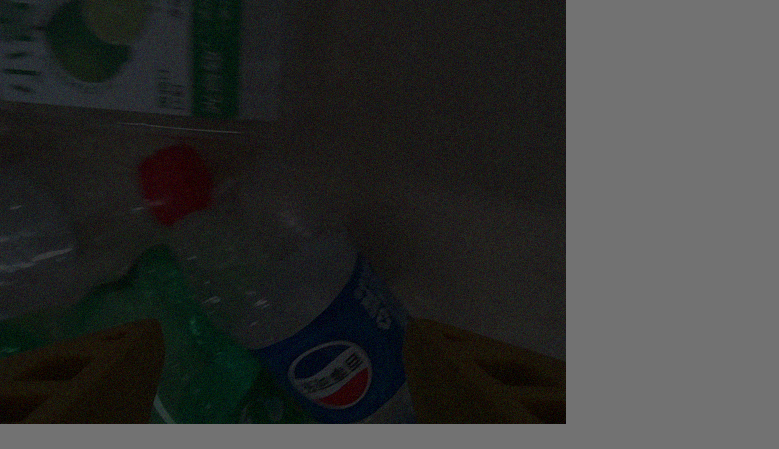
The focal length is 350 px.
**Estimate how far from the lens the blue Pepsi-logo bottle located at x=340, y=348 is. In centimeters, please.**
10.8 cm

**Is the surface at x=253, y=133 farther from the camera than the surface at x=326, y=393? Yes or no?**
yes

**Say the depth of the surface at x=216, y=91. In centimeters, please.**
11.1 cm

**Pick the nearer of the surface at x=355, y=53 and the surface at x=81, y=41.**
the surface at x=81, y=41

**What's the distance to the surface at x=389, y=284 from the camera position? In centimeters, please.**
16.0 cm

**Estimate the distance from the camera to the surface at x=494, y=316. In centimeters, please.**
15.4 cm

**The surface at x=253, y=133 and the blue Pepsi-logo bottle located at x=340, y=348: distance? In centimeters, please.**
9.3 cm

